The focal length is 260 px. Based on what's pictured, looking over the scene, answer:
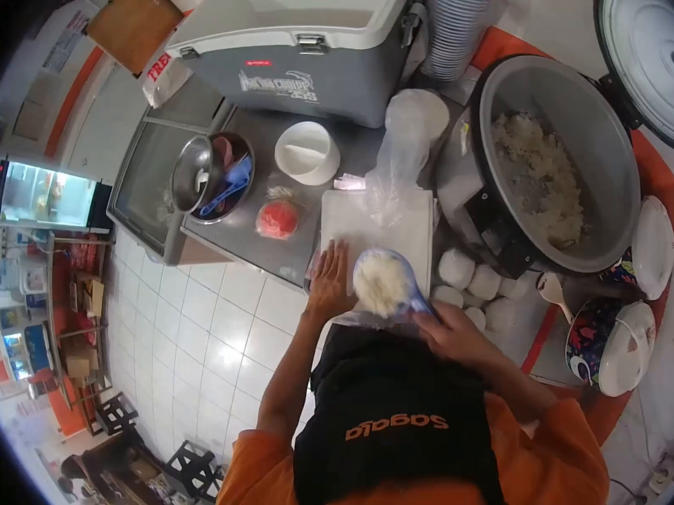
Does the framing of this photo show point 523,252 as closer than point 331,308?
Yes

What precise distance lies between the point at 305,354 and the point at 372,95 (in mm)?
522

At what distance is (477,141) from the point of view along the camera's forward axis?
26.5cm

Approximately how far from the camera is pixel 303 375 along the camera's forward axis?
1.492 ft

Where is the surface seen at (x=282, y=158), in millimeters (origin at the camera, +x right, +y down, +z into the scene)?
(-123, -204, 533)

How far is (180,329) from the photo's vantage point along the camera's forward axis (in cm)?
164.8

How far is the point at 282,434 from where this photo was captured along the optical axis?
1.139 feet

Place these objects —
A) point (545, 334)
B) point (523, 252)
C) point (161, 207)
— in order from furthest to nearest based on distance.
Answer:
point (161, 207), point (545, 334), point (523, 252)

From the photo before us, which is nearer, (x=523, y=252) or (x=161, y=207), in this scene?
(x=523, y=252)

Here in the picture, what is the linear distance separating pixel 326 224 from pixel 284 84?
13.19 inches

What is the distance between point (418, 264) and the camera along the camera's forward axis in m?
0.549

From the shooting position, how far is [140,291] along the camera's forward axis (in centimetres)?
172.3

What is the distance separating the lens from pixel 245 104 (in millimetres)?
643

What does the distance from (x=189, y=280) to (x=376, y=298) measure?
5.471ft

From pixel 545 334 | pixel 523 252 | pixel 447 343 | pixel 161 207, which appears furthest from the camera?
pixel 161 207

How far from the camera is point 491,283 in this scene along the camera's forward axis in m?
0.517

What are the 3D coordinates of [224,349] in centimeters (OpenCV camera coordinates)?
(-78.7, 66.6, 158.4)

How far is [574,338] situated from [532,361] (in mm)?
140

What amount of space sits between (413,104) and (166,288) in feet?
6.558

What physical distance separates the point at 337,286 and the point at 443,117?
1.357 feet

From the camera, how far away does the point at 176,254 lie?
28.64 inches

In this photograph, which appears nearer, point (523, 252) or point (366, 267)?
point (523, 252)

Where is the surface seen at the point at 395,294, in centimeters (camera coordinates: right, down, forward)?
(8.2, 5.9, 35.4)
